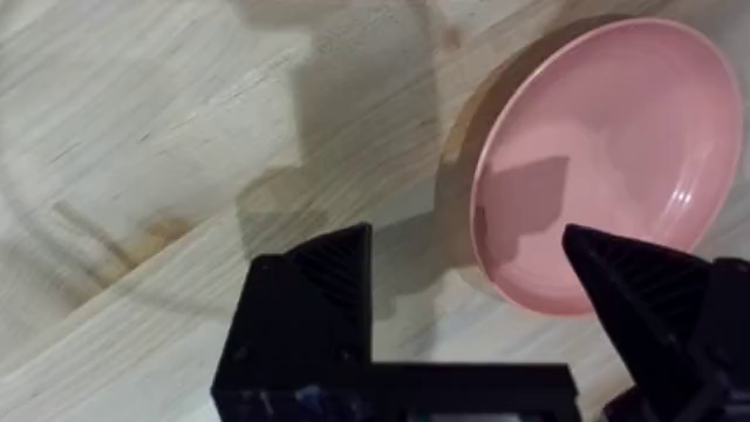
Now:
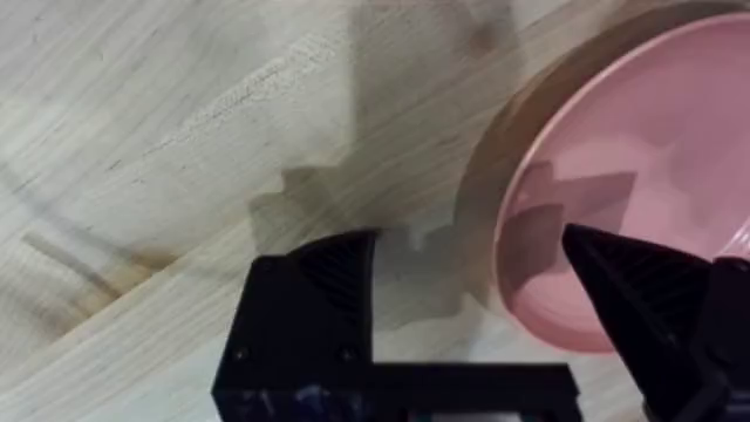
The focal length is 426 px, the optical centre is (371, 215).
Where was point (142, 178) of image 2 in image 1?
[168, 150]
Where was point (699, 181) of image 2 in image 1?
[630, 161]
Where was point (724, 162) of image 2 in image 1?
[648, 145]
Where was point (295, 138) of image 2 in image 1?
[303, 117]
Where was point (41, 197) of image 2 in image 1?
[76, 166]
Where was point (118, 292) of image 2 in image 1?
[135, 262]
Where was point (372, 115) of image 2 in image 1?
[366, 98]
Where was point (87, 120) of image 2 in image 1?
[126, 95]
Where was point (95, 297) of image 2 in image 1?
[113, 267]
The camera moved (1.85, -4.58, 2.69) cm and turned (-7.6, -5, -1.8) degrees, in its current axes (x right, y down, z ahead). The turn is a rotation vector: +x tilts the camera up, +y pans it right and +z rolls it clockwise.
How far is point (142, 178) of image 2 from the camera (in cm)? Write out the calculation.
Same point in image 1: (168, 150)
Lens distortion: small
With the camera's turn undone = (168, 150) rotated by (7.6, 5, 1.8) degrees = (210, 88)
Parallax in y = 88 - 178 = -90 px
Pixels from centre = 88 - 215 = -127 px
Depth = (focal length * move down - pixels from centre * move ahead) / parallax = (426 * (-4.58) - (-127) * 2.69) / (-90) = (-1951.08 - (-341.63)) / (-90) = -1609.45 / (-90) = 17.9 cm
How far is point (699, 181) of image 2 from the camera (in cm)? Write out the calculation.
Same point in image 1: (630, 161)
Lens distortion: small
With the camera's turn undone = (630, 161) rotated by (7.6, 5, 1.8) degrees = (694, 107)
Parallax in y = 107 - 181 = -74 px
Pixels from centre = 107 - 215 = -108 px
Depth = (focal length * move down - pixels from centre * move ahead) / parallax = (426 * (-4.58) - (-108) * 2.69) / (-74) = (-1951.08 - (-290.52)) / (-74) = -1660.56 / (-74) = 22.4 cm
